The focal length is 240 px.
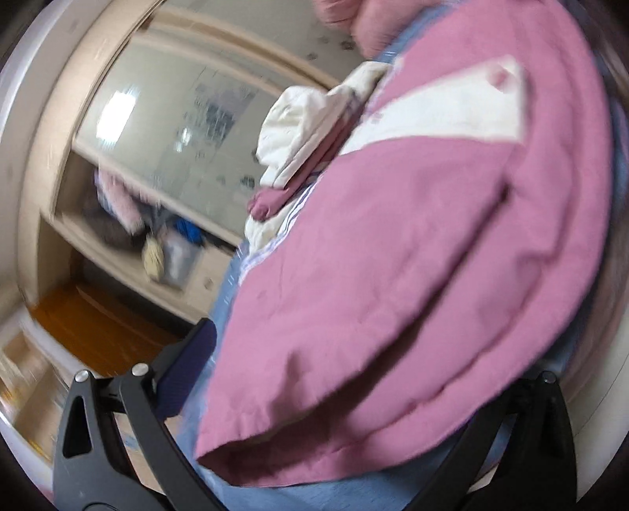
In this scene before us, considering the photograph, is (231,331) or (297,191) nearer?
(231,331)

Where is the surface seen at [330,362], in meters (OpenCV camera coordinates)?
(0.007, 0.052, 0.102)

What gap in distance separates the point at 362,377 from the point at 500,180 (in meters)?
0.11

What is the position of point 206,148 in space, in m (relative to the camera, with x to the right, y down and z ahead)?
(-0.561, -0.521, 1.077)

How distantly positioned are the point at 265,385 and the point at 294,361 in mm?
25

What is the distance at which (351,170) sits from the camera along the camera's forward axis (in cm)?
21.9

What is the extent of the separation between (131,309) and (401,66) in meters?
2.90

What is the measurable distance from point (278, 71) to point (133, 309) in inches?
104.27

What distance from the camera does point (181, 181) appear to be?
109.8 centimetres

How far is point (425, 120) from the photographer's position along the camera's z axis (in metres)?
0.14

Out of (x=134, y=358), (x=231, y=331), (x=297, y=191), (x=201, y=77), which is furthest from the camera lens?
(x=134, y=358)

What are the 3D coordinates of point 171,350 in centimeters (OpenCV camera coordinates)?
(-5.7, 4.0, 7.8)

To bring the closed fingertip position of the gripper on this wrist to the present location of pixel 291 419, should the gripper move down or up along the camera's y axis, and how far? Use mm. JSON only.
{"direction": "down", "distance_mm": 47}

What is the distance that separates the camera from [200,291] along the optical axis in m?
1.36

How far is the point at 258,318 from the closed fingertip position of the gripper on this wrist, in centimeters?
10.1

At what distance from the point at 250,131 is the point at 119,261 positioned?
1178 mm

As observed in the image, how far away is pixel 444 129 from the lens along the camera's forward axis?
0.13m

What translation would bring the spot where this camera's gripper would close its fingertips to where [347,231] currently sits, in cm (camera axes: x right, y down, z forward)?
(2.1, -4.7, 2.9)

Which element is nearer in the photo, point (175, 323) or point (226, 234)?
point (226, 234)

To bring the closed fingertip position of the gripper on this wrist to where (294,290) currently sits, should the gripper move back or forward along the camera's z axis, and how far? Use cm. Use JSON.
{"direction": "forward", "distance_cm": 5.1}

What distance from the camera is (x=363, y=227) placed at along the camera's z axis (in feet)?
0.48

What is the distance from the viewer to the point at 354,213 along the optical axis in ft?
0.54

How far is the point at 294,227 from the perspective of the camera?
1.012ft

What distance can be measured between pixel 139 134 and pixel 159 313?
1.96 metres

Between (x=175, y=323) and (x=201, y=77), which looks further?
(x=175, y=323)

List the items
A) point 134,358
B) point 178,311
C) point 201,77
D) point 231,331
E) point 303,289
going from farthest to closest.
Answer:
point 134,358, point 178,311, point 201,77, point 231,331, point 303,289

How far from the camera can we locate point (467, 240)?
87mm
